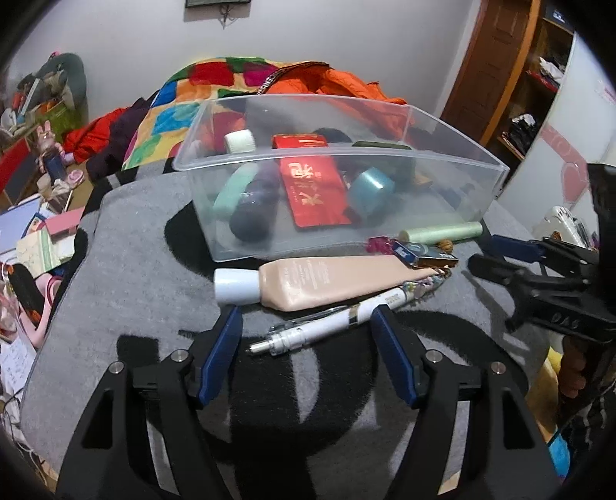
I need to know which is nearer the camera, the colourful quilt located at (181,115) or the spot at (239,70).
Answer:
the colourful quilt located at (181,115)
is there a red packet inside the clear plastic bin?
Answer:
yes, there is
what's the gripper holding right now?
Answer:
nothing clearly gripped, its jaws look open
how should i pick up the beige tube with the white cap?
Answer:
grip it gently around the middle without squeezing hard
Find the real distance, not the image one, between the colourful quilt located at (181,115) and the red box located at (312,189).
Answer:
56.7 cm
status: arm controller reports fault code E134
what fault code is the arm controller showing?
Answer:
the arm controller is showing fault code E134.
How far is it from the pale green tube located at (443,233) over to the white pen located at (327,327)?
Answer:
13.3 cm
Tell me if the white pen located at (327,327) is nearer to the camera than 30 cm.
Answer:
yes
